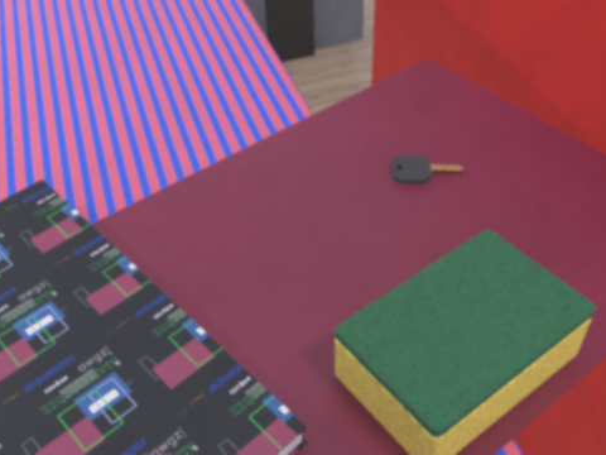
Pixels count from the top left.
What's the distance between the key at x=418, y=169 and the sponge at x=460, y=344? I need it in cm. No need to be exact. Format: JSON Answer: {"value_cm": 15}
What's the distance between point x=452, y=156 and the book at x=59, y=349? I need it in cm. No need to be exact. Format: JSON Answer: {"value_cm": 25}
What's the distance between point x=402, y=416 and point x=203, y=173? I need it in cm. No need to be exact. Format: JSON Answer: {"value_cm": 21}
